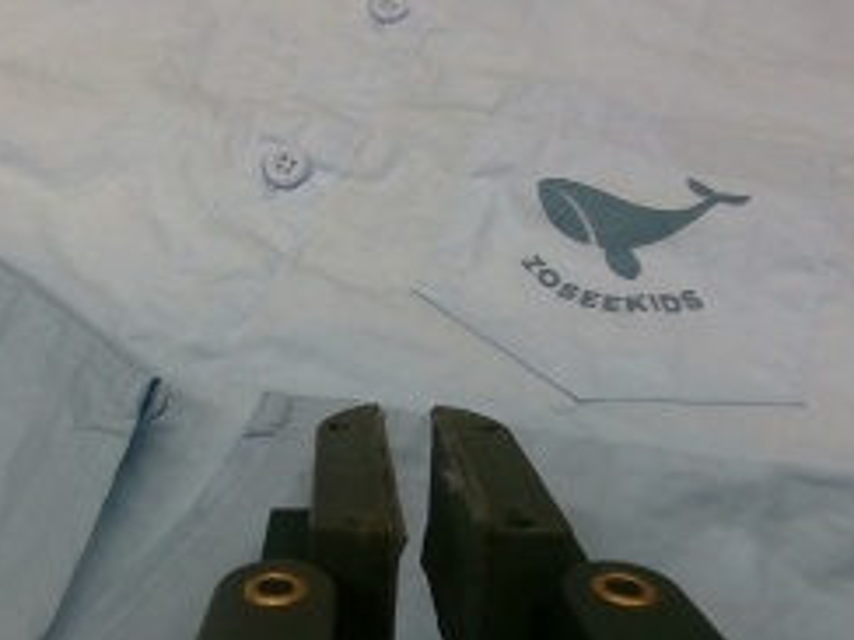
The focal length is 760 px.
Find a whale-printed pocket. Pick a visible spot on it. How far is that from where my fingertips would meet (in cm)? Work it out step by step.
Where the fingertips would meet: pixel (398, 463), depth ≈ 11.2 cm
Whale-printed pocket: pixel (635, 246), depth ≈ 18.1 cm
Forward = object depth - fingertip depth = 18.1 - 11.2 = 6.9 cm
Right of the fingertips ≈ 6.2 cm
Down from the fingertips ≈ -4.8 cm
Straight-line distance = √(forward² + right² + down²) = √(6.9² + 6.2² + (-4.8)²) = 10.4 cm
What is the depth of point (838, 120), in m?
0.204
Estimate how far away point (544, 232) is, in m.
0.185
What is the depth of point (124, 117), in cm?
20.9
